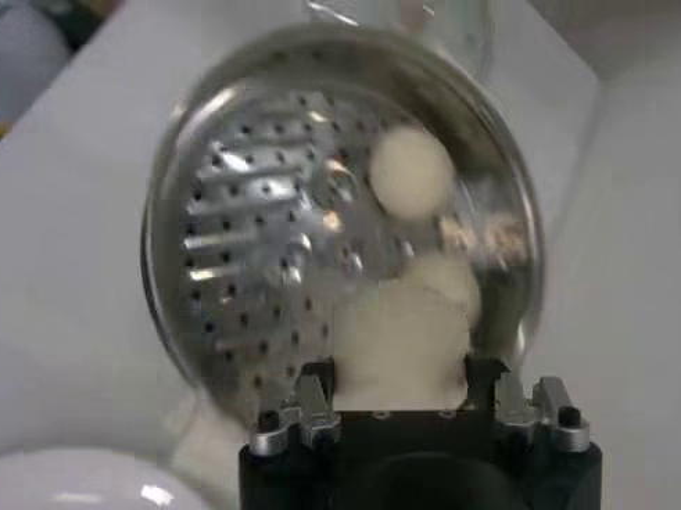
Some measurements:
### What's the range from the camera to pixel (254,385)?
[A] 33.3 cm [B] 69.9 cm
A

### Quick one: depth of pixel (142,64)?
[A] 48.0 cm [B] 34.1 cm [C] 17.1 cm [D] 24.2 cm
A

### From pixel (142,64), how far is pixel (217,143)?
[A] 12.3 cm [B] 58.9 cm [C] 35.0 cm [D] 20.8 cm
D

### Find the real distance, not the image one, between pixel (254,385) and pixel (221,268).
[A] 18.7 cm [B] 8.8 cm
B

